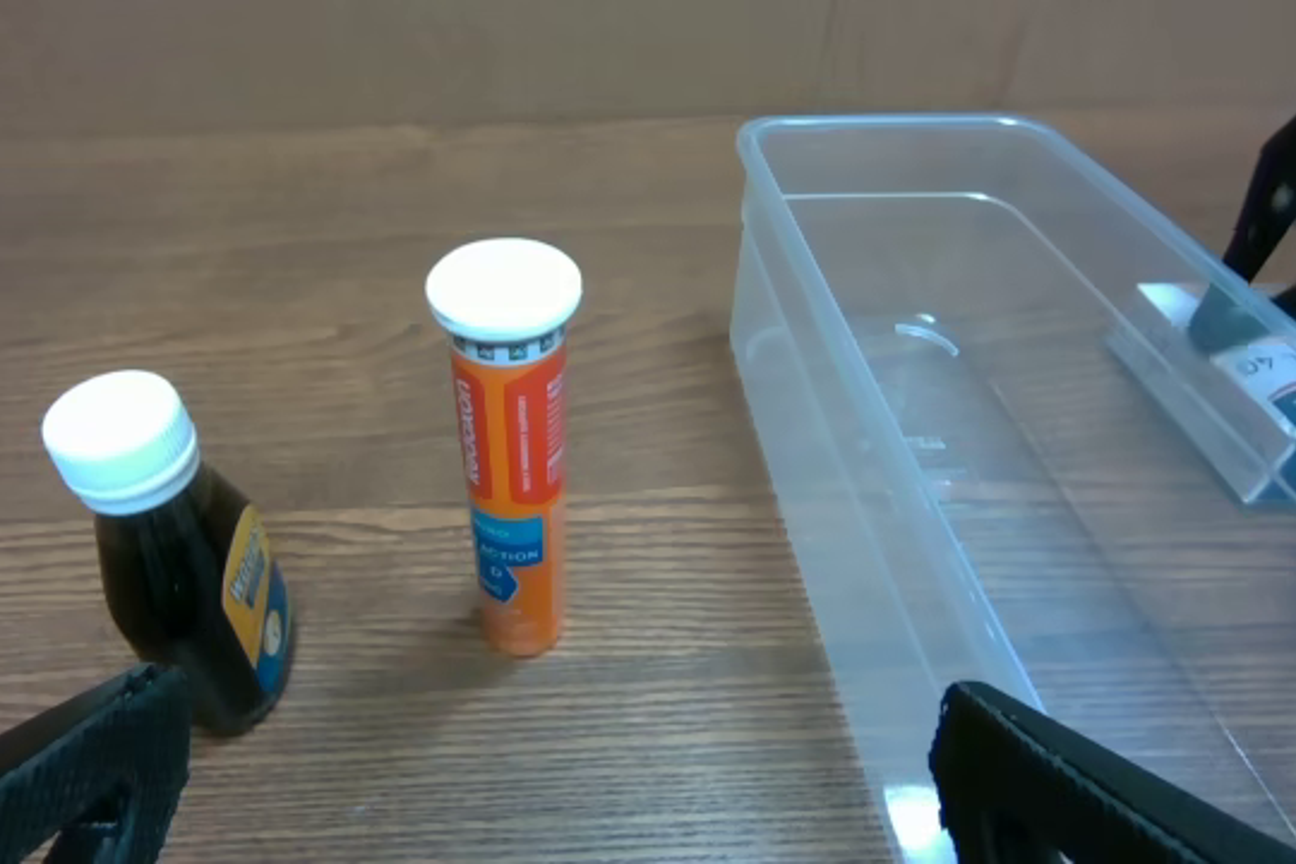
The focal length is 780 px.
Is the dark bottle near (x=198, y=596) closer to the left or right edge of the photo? left
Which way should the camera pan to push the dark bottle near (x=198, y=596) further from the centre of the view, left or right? right
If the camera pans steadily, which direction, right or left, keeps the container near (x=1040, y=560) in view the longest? right
